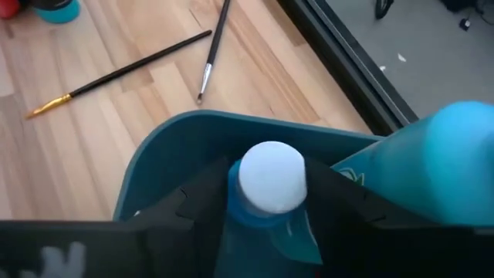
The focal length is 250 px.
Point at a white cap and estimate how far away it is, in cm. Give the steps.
Location: (272, 172)
Opposite edges: (272, 141), (272, 213)
Apparent span = 213 - 141 = 72 px
Real span ≈ 2.6 cm
Depth = focal length * real span / apparent span = 250 * 2.6 / 72 = 9.0 cm
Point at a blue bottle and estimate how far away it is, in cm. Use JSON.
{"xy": [59, 11], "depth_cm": 20.4}
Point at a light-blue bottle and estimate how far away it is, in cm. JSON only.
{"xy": [428, 167], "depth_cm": 6.3}
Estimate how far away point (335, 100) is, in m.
0.234
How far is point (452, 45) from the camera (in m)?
1.578
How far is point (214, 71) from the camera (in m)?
0.222
